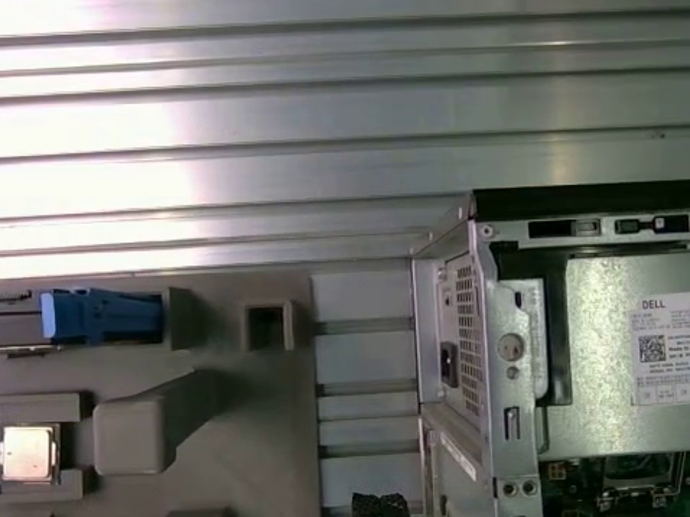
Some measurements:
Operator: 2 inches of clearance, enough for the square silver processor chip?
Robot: yes
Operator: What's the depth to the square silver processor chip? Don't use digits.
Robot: fourteen inches
